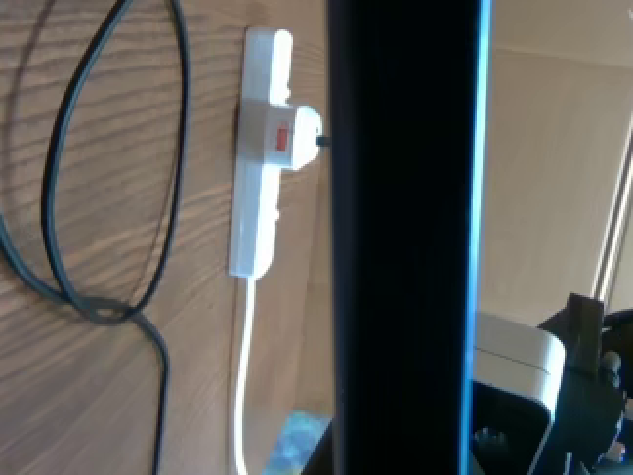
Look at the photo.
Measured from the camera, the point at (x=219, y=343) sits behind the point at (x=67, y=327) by 24.4 centimetres.
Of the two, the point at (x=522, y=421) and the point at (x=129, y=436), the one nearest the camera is the point at (x=522, y=421).
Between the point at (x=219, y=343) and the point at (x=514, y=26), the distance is 58.7 centimetres.
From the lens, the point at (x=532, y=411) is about 14.6 centimetres away.
